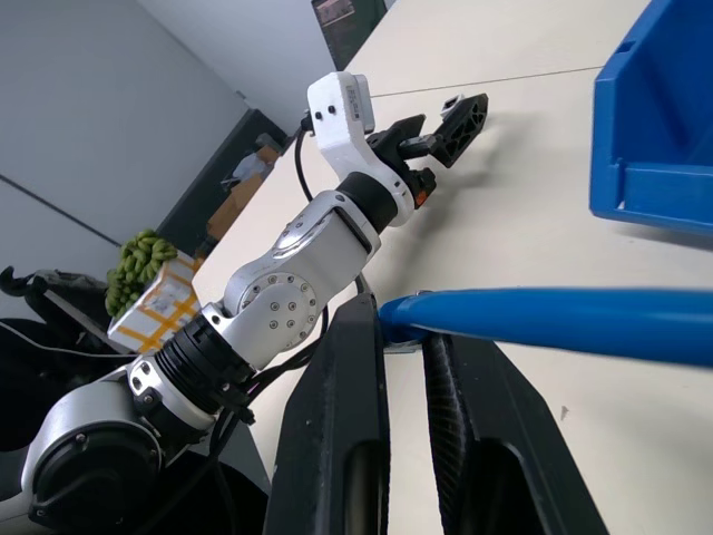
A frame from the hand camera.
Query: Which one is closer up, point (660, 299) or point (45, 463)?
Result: point (660, 299)
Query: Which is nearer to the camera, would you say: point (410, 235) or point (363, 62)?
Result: point (410, 235)
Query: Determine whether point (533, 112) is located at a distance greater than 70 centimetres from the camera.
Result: no
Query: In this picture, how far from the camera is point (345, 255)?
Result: 29.0 centimetres
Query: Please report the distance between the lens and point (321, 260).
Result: 28.1 centimetres
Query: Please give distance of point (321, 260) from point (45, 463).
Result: 18.9 centimetres
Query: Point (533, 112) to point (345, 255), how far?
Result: 19.2 centimetres
